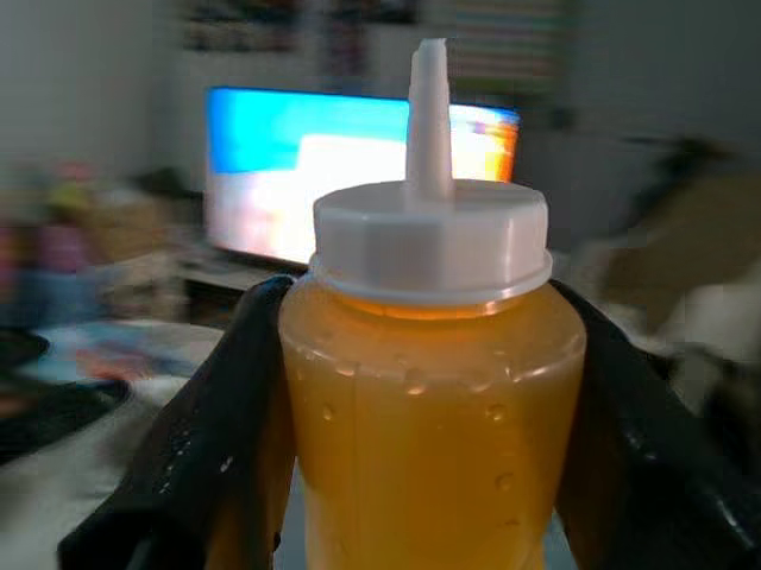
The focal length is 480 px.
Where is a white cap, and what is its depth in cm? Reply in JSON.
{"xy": [429, 238], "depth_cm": 5.8}
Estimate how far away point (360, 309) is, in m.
0.065
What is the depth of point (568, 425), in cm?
6.7
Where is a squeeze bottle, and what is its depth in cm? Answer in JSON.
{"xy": [458, 457], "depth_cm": 6.1}
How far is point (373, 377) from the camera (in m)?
0.059
